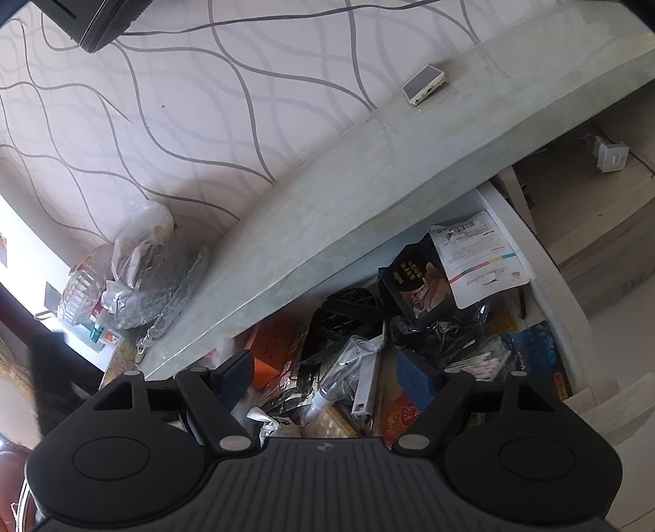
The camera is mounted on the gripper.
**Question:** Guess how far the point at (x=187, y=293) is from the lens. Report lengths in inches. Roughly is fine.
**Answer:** around 23 in

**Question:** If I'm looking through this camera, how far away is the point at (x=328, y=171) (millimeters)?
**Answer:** around 437 mm

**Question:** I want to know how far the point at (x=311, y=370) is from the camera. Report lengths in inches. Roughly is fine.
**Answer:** around 14 in

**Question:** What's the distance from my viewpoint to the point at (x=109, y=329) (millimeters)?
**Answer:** around 616 mm

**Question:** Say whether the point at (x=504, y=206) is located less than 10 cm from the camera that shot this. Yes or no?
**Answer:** no

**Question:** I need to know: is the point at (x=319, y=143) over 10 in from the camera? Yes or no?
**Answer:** yes

